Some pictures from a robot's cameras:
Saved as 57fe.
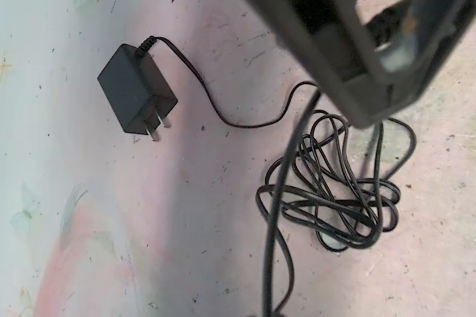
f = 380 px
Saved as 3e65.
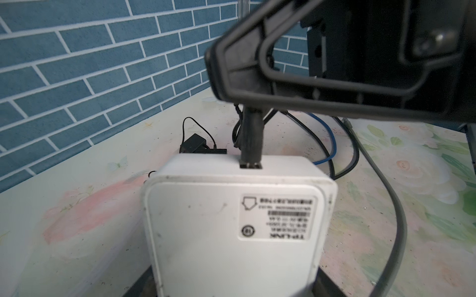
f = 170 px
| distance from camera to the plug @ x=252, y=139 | 57 millimetres |
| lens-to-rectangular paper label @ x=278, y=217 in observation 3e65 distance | 54 millimetres |
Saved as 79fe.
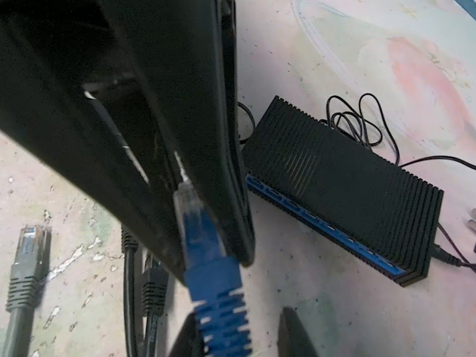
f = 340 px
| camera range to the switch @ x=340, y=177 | 243 millimetres |
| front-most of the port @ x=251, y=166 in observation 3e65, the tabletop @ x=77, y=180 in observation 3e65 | the port |
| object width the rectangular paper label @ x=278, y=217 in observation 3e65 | 15 millimetres |
